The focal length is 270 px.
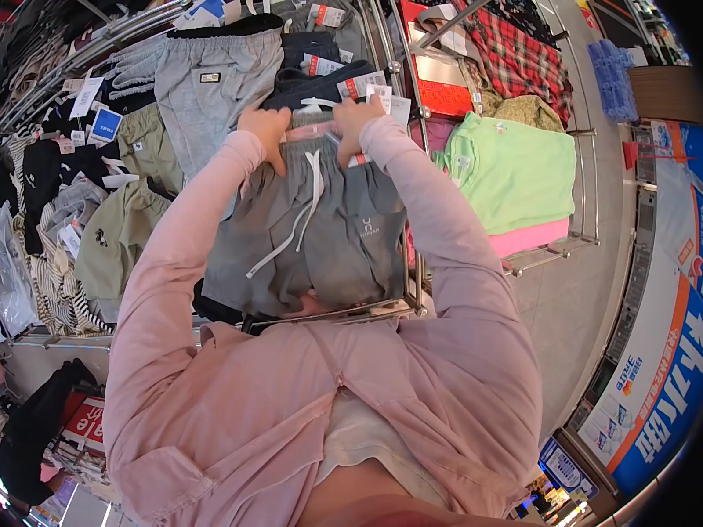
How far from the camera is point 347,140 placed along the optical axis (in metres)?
0.366

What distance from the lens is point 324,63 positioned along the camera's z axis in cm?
40.4

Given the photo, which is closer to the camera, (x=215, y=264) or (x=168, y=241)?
(x=168, y=241)

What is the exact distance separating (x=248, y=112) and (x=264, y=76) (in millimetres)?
93

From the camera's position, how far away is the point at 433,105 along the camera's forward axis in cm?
45.9

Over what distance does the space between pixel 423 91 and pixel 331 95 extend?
18.9 centimetres

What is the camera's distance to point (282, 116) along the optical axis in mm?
368

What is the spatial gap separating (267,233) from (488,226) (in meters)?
0.514

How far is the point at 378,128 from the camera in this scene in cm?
32.2

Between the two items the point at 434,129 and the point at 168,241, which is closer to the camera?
the point at 168,241

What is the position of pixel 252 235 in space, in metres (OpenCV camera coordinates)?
(-0.192, -0.053, 0.500)

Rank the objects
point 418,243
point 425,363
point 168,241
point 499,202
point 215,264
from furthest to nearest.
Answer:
1. point 499,202
2. point 215,264
3. point 418,243
4. point 425,363
5. point 168,241

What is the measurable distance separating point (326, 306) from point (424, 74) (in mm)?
539

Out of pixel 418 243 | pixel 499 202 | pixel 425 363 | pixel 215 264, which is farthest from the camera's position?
pixel 499 202

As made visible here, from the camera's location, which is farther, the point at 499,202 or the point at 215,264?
the point at 499,202

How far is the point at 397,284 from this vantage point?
24.01 inches

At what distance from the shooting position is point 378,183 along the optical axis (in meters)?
0.439

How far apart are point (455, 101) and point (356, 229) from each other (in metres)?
0.354

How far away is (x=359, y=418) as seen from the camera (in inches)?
8.05

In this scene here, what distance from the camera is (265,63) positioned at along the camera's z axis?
0.374 meters

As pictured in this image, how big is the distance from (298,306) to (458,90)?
0.595 metres

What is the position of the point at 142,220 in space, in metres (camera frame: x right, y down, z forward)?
(-0.416, -0.081, 0.415)

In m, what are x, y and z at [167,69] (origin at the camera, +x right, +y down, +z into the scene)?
(-0.327, -0.357, 0.310)
